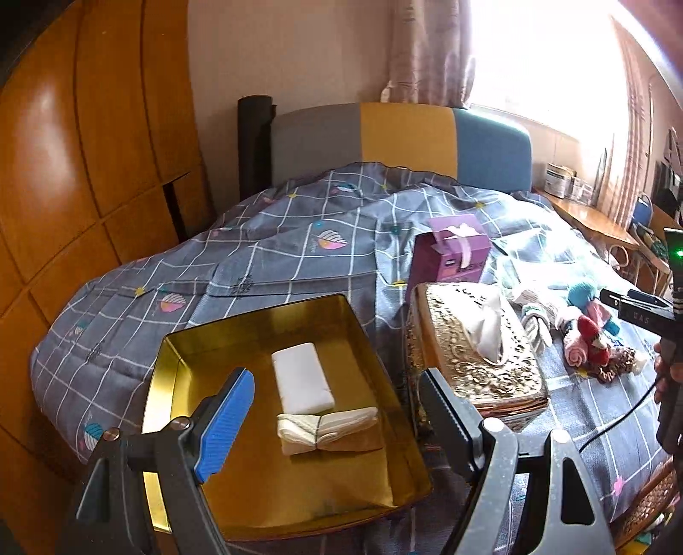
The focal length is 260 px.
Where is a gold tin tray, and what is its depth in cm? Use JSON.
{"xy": [264, 494], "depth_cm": 20.6}
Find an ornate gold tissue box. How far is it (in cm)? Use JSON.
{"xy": [508, 390], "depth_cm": 16.8}
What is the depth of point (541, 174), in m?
1.005
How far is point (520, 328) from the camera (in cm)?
22.0
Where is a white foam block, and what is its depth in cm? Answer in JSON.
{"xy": [299, 376], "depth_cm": 30.1}
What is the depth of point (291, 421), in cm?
24.4
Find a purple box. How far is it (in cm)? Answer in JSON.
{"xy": [451, 253], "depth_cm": 30.5}
